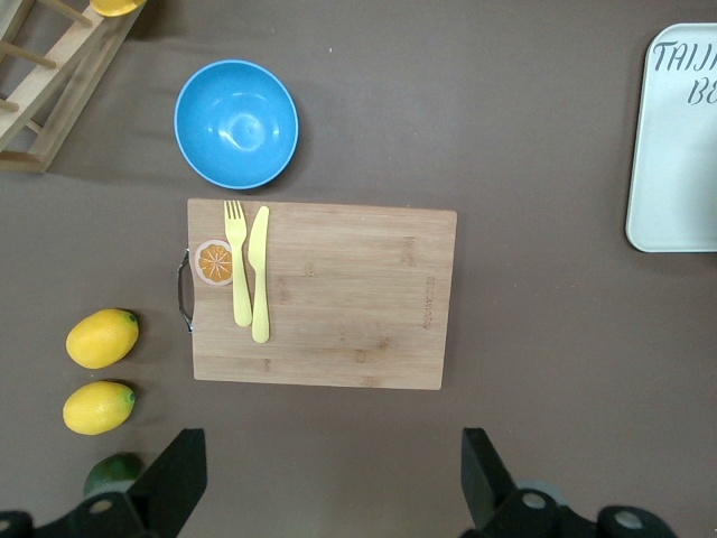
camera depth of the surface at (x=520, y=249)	0.557 meters
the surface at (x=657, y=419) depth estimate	0.608 meters
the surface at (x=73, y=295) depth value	0.561 meters
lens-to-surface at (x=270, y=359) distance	0.569 meters
